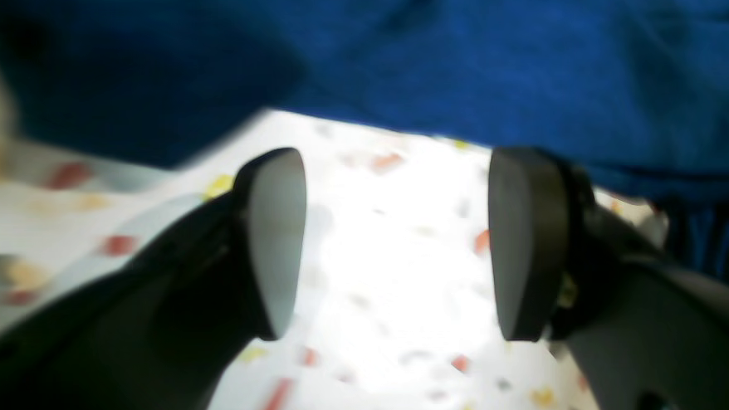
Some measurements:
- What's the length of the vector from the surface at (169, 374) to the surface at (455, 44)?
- It comes to 166 mm.
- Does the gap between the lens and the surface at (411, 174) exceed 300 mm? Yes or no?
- no
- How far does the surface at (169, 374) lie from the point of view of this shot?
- It's roughly 77 mm from the lens.
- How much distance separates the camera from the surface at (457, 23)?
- I'd estimate 190 mm.
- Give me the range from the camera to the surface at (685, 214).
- About 251 mm from the camera.
